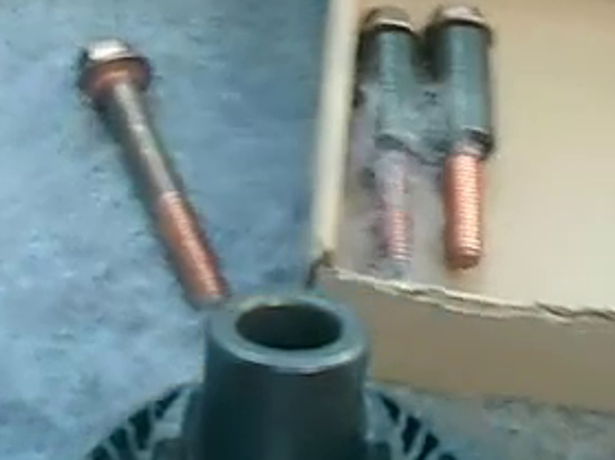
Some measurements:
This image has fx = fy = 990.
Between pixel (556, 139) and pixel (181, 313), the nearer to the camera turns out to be pixel (181, 313).
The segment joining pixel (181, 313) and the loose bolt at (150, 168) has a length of 37 millimetres.
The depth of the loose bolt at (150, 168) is 240 millimetres.
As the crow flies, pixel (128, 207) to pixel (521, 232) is 98 millimetres.
